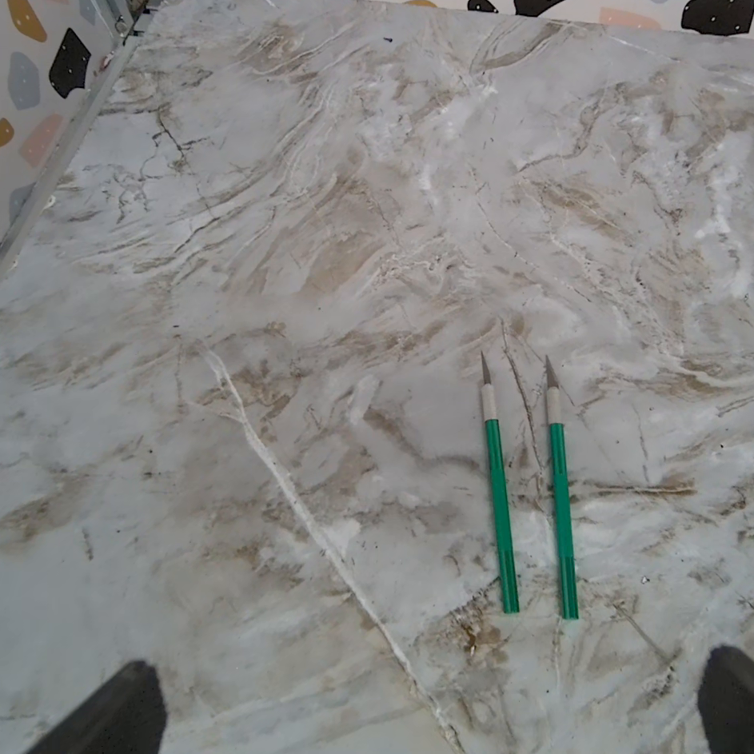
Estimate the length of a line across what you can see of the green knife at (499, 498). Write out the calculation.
Real span ≈ 12.9 cm
Edges: (485, 360), (511, 612)
Span in the image = √((511 − 485)² + (612 − 360)²) = 253 px
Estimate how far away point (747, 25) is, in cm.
45.7
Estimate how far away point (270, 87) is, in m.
0.424
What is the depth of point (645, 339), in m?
0.326
